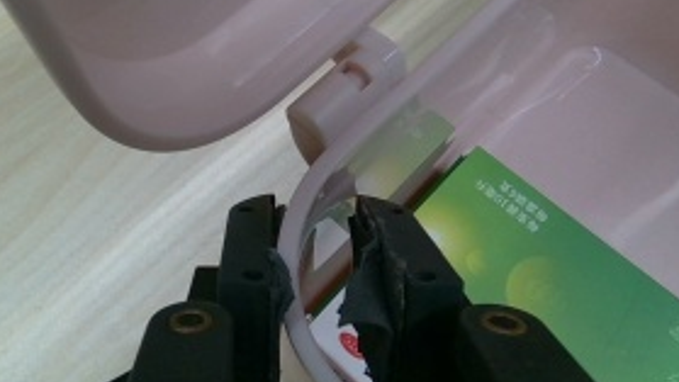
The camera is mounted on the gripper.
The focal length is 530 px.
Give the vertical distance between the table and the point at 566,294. Its height is 0.03 metres.
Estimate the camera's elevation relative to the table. It's 0.20 metres up.
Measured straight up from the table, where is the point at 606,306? It's 0.03 metres up.
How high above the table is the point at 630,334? It's 0.03 metres up.
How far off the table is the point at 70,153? Its height is 0.00 metres.
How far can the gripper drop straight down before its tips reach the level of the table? I'd estimate 0.09 metres.
